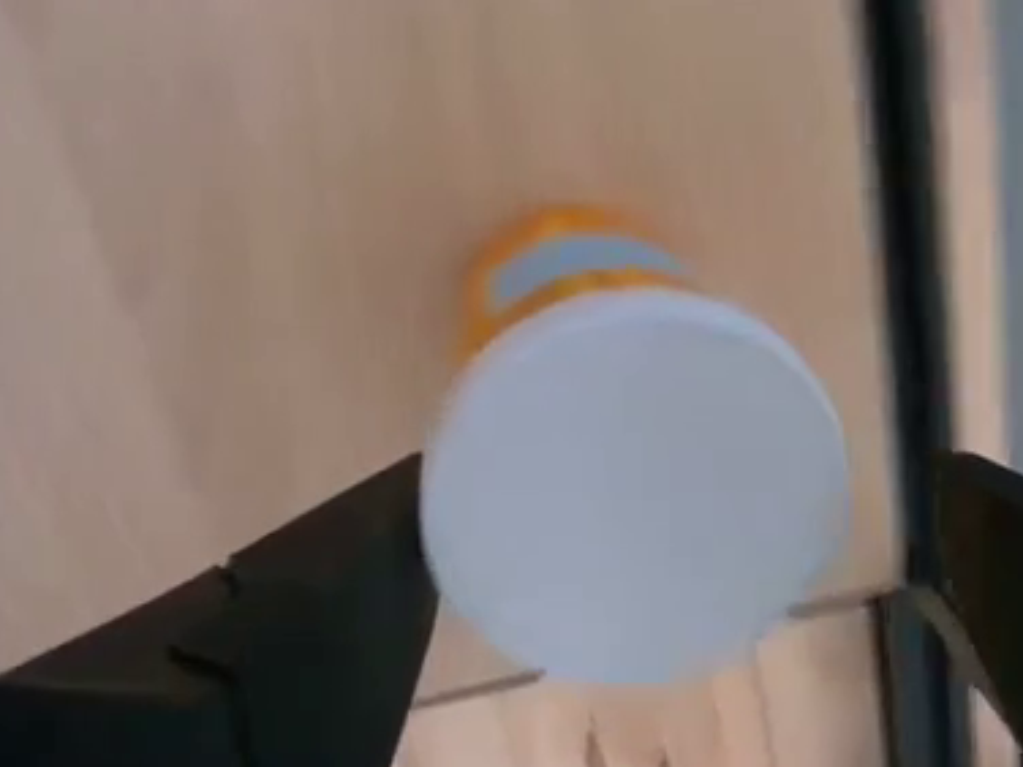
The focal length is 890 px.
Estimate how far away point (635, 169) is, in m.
0.151
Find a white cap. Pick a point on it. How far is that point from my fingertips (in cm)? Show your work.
Where the fingertips would meet: at (703, 485), depth ≈ 10.9 cm
White cap: at (635, 482), depth ≈ 9.6 cm
Forward = object depth - fingertip depth = 9.6 - 10.9 = -1.3 cm
Right of the fingertips ≈ -0.9 cm
Down from the fingertips ≈ -0.3 cm
Total distance = √(forward² + right² + down²) = √((-1.3)² + (-0.9)² + (-0.3)²) = 1.6 cm
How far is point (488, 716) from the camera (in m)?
0.240
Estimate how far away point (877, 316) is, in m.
0.168
